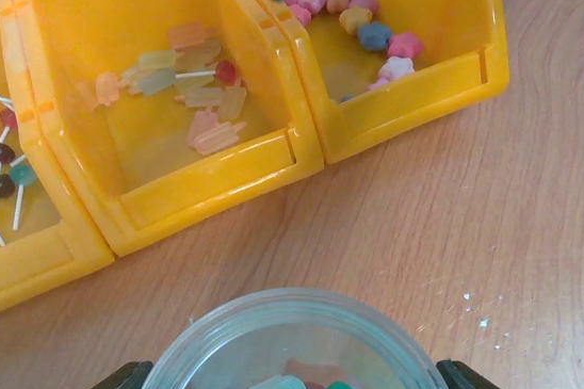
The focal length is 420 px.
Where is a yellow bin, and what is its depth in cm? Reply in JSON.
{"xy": [145, 187], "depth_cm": 20.7}
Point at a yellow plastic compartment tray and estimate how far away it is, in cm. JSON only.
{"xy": [55, 247], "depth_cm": 20.1}
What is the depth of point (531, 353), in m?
0.200
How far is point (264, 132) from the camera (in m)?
0.268
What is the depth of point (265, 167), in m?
0.219
